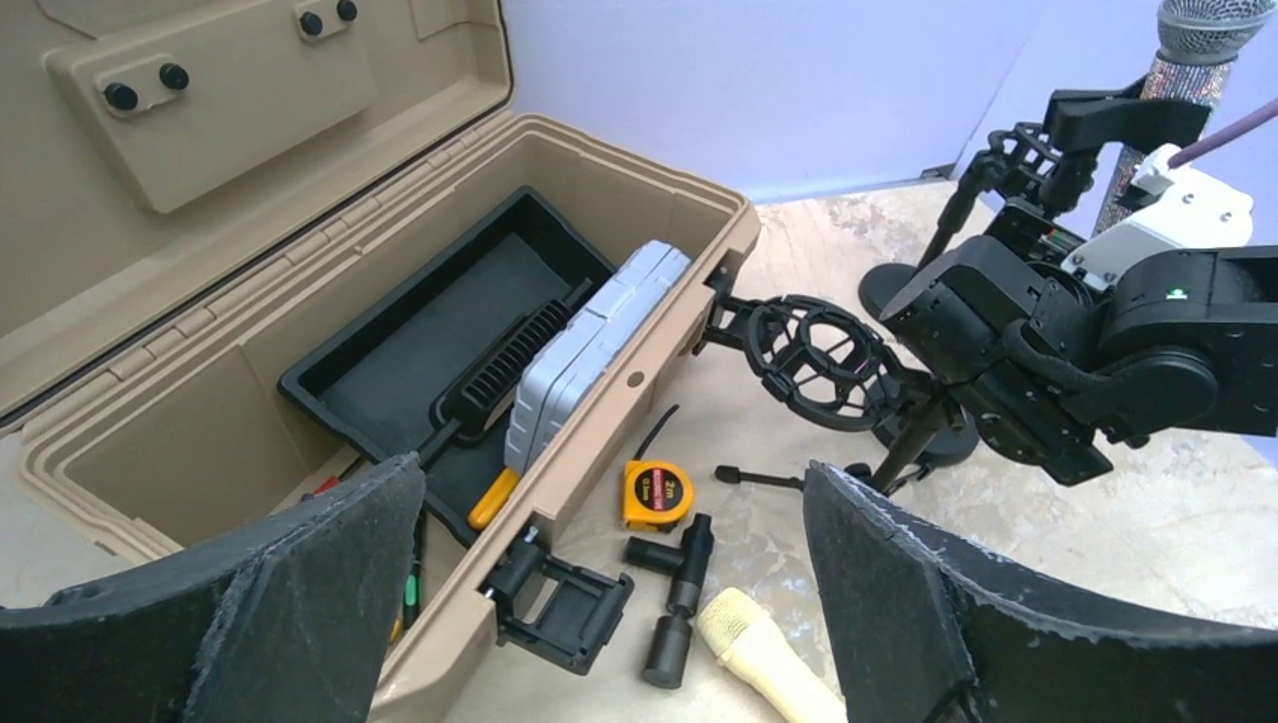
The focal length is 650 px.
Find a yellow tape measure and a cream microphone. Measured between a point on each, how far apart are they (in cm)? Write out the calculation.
Yellow tape measure: pixel (659, 482), depth ≈ 52.5 cm
Cream microphone: pixel (743, 636), depth ≈ 42.7 cm
Gap across the image ≈ 10.1 cm
Depth gap = 52.5 - 42.7 = 9.8 cm
Distance = √(gap across the image² + depth gap²) = √(10.1² + 9.8²) = 14.1 cm
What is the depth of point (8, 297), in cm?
32.6
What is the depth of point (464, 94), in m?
0.552
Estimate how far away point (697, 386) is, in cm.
62.2
